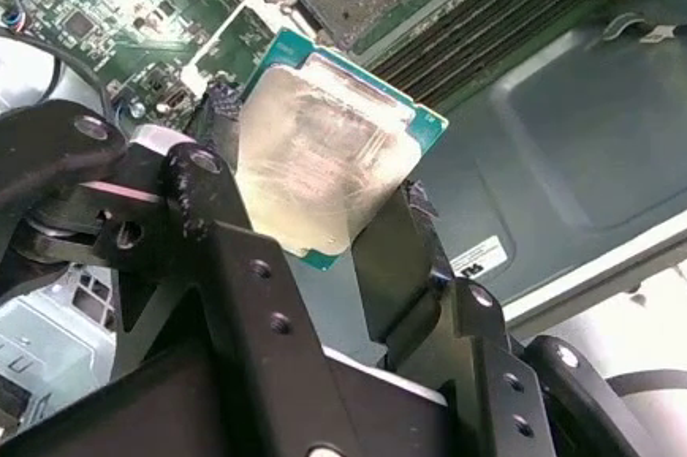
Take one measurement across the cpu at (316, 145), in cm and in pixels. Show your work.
Real span ≈ 4.3 cm
Edges: (246, 87), (384, 202)
Span in pixels = √((384 - 246)² + (202 - 87)²) = 180 px
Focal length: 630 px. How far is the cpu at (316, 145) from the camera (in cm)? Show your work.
Depth = focal length · real span / span in pixels = 630 · 4.3 / 180 = 15.1 cm
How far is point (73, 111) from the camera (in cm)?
10.5
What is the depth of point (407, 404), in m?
0.088
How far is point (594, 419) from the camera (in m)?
0.099
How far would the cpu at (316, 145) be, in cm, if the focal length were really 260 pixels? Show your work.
Depth = focal length · real span / span in pixels = 260 · 4.3 / 180 = 6.2 cm
